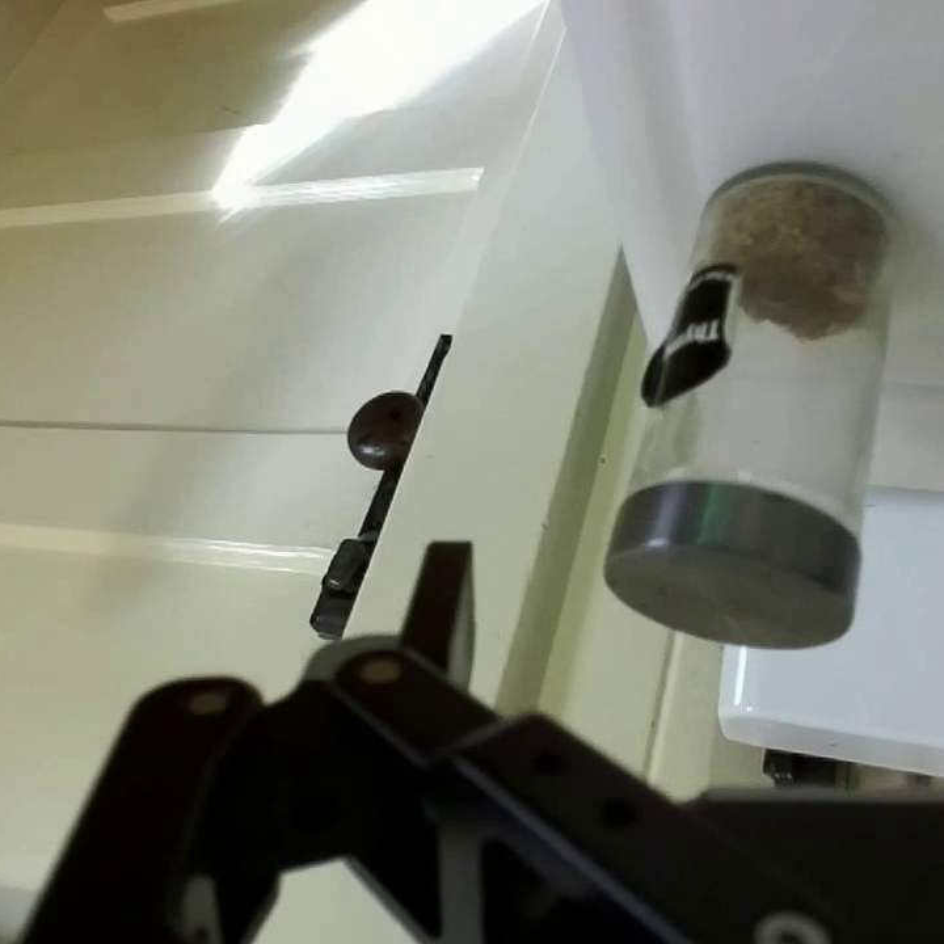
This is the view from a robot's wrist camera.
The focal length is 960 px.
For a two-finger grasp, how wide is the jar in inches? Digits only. 1.8
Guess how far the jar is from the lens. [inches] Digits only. 6.9
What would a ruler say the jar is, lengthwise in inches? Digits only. 3.9
